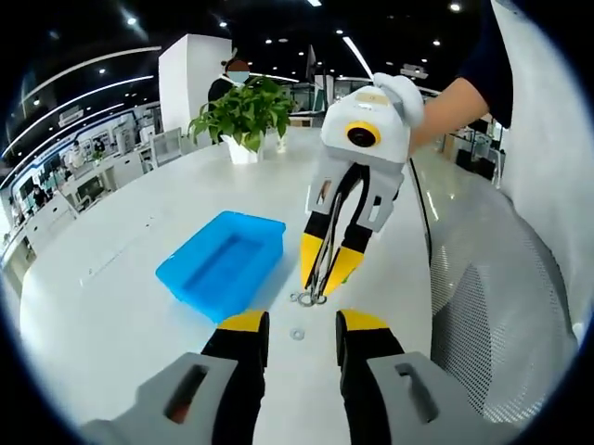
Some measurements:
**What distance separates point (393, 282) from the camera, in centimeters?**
Around 24.9 cm

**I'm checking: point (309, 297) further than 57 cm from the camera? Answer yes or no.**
No

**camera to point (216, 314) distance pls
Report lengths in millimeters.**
Around 169 mm

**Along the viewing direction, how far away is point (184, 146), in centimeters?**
Around 222.2 cm

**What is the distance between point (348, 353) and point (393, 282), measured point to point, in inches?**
Around 8.5 in

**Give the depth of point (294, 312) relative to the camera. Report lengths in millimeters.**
Around 219 mm

